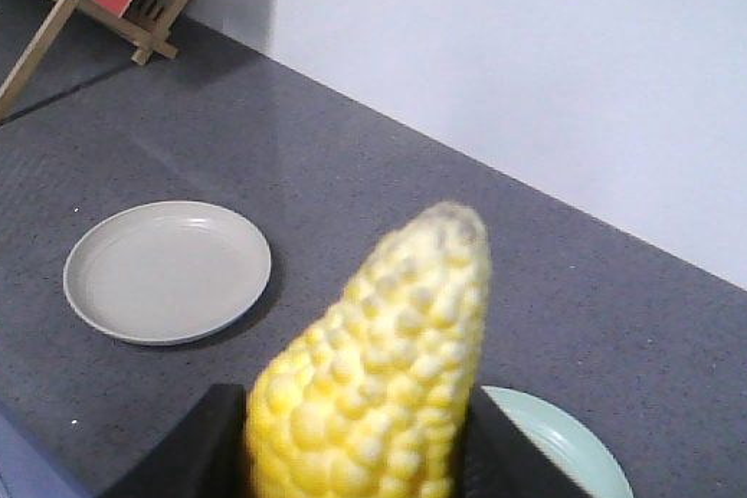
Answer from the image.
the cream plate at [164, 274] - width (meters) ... 0.199
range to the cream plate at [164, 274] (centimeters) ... 73.7
